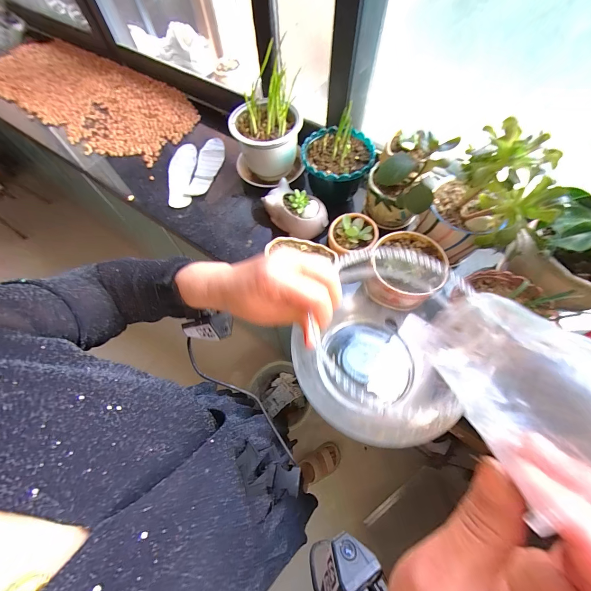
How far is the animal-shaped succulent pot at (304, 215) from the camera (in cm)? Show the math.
Opposite edges: (268, 192), (324, 231)
Real span: about 14.4 cm
Apparent span = sqrt((324 - 268)^2 + (231 - 192)^2) = 68 px
Focal length: about 270 px
Distance = focal length * real span / apparent span = 270 * 14.4 / 68 = 57.2 cm
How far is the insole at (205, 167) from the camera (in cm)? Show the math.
Opposite edges: (217, 138), (198, 196)
Real span: about 16.1 cm
Apparent span = sqrt((217 - 198)^2 + (196 - 138)^2) = 61 px
Distance = focal length * real span / apparent span = 270 * 16.1 / 61 = 71.3 cm
